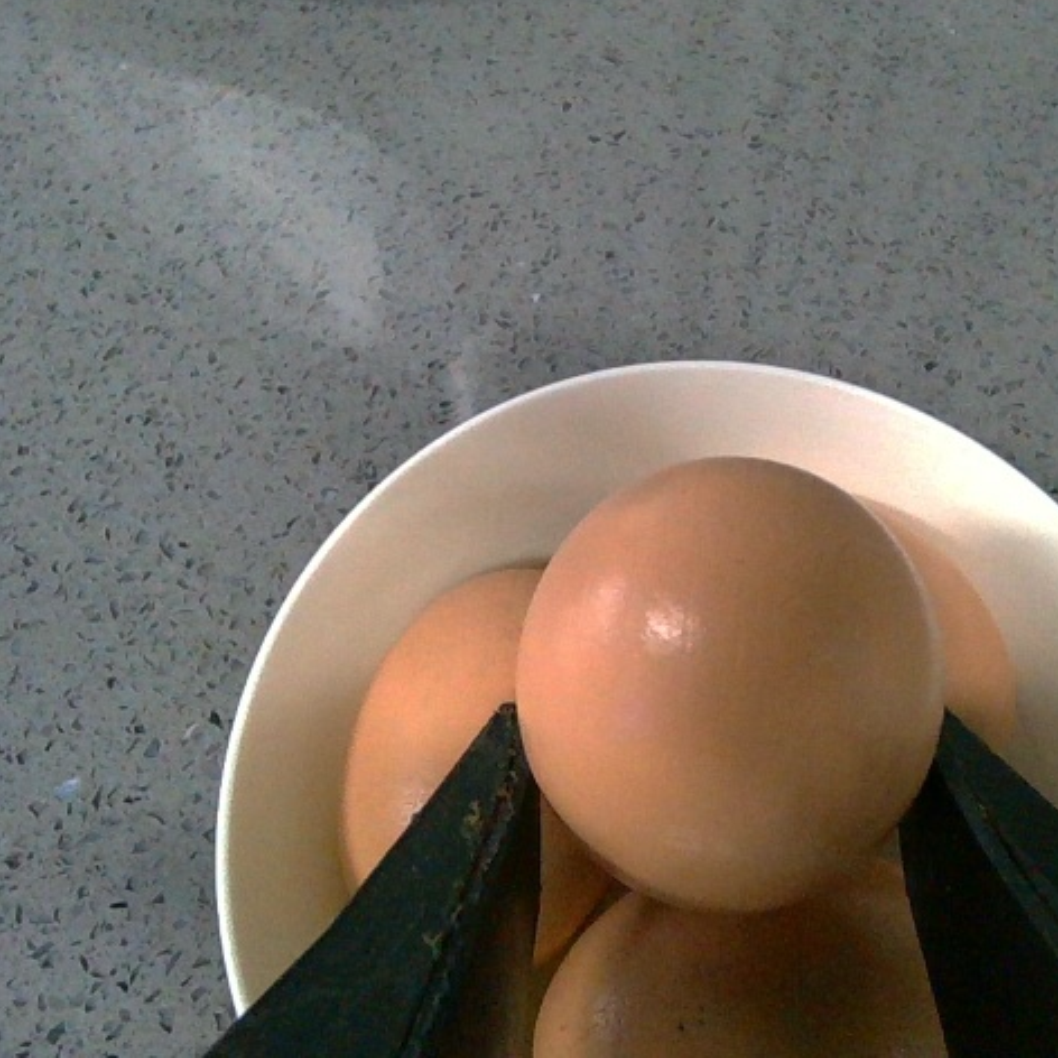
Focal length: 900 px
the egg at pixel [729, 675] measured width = 3.8 centimetres
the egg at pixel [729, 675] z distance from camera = 7.2 centimetres
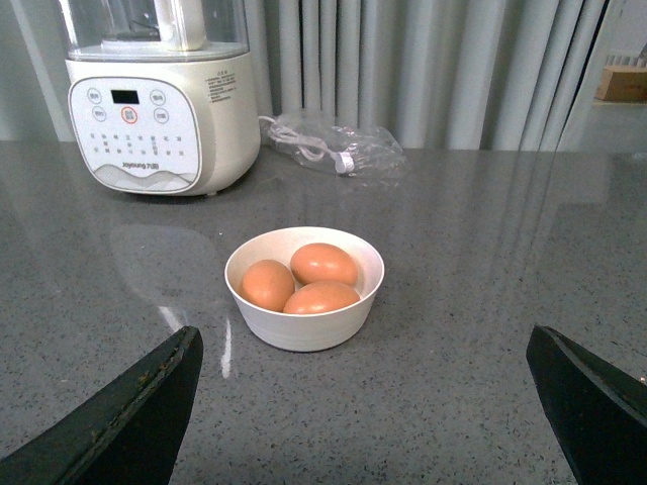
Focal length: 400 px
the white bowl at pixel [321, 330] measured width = 10.8 centimetres
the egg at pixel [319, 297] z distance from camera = 27.6 centimetres
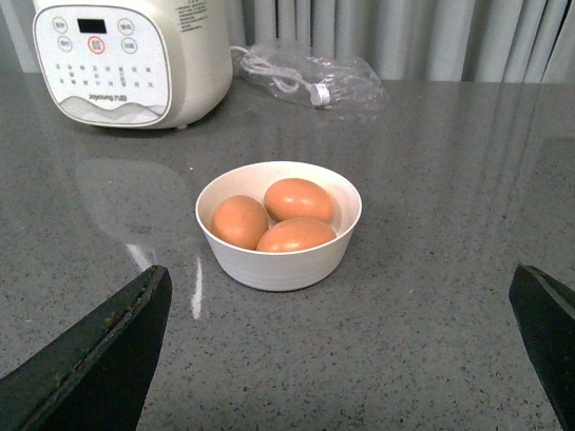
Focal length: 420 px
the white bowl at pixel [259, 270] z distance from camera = 26.9 centimetres
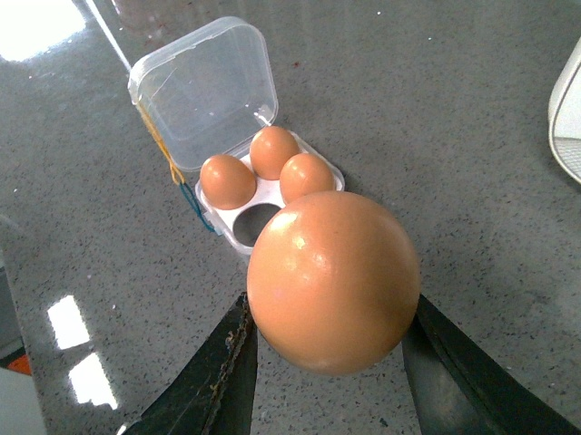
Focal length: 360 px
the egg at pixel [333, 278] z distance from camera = 7.1 centimetres
